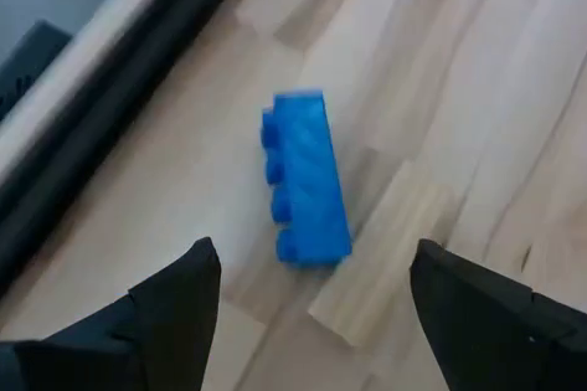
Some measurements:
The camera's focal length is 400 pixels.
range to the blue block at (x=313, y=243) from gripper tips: 3.0 centimetres
